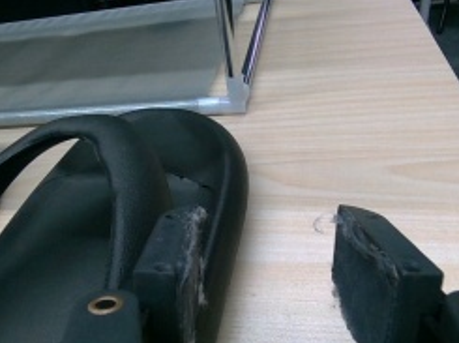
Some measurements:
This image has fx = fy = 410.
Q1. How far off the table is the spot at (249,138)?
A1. Its height is 0.0 centimeters.

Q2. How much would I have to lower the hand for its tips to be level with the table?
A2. The drop is 6.0 centimeters.

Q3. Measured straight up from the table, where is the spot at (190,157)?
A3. Its height is 1.7 centimeters.

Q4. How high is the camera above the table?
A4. The camera is at 14.1 centimeters.

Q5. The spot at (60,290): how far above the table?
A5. It's 1.8 centimeters up.

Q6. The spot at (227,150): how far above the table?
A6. It's 2.3 centimeters up.

